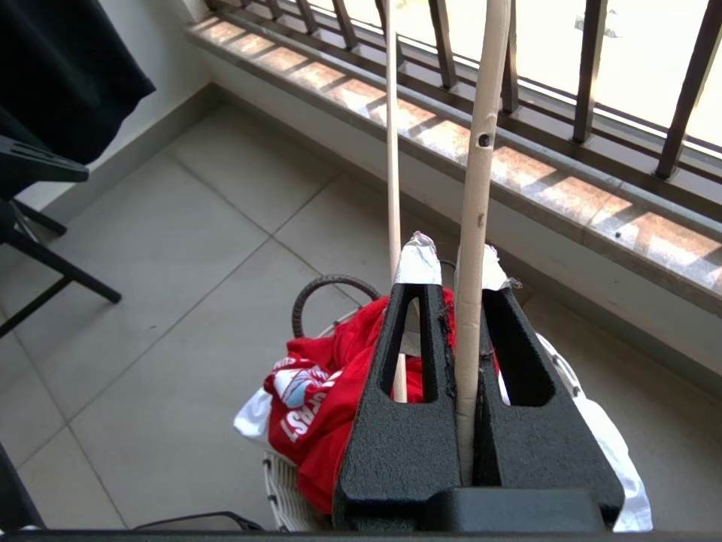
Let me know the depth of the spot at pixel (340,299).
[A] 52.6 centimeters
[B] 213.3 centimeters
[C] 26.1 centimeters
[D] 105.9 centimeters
D
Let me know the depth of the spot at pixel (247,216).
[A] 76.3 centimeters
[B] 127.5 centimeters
B
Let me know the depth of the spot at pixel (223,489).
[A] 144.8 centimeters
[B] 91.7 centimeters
B
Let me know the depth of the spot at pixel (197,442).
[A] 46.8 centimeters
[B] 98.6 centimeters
B
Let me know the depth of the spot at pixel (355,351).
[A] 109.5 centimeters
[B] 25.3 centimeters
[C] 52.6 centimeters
C
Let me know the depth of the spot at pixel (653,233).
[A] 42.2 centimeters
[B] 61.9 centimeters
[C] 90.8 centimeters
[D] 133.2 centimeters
B
